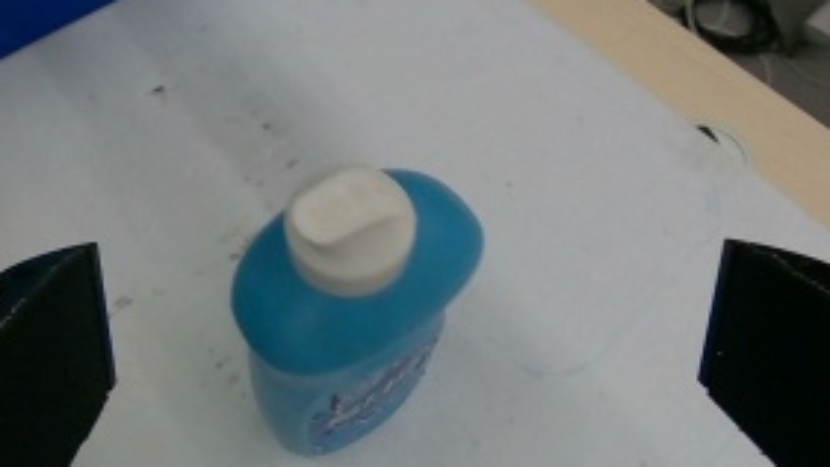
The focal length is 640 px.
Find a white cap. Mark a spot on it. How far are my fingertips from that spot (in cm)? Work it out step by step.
Where the fingertips would meet: at (386, 264), depth ≈ 11.2 cm
White cap: at (352, 211), depth ≈ 14.9 cm
Forward = object depth - fingertip depth = 14.9 - 11.2 = 3.7 cm
Right of the fingertips ≈ -0.5 cm
Down from the fingertips ≈ -1.0 cm
Straight-line distance = sqrt(forward^2 + right^2 + down^2) = sqrt(3.7^2 + (-0.5)^2 + (-1.0)^2) = 3.9 cm
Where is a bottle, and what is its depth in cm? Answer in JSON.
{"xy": [355, 267], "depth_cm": 15.3}
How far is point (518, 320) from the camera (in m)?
0.35
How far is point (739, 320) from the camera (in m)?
0.09
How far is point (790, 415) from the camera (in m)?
0.08
